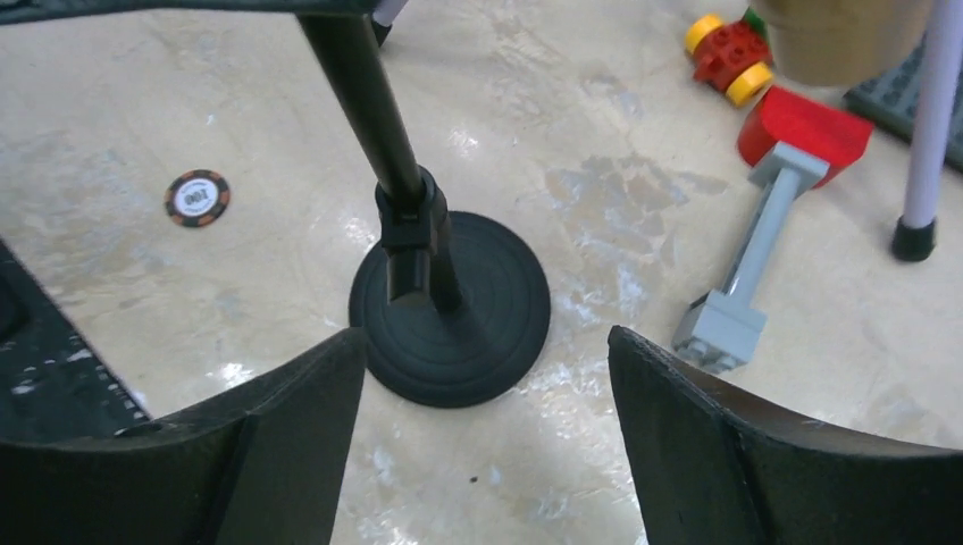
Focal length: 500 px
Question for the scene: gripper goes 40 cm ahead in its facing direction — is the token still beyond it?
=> No
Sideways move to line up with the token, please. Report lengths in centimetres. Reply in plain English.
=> Just about 18.3 cm to the left.
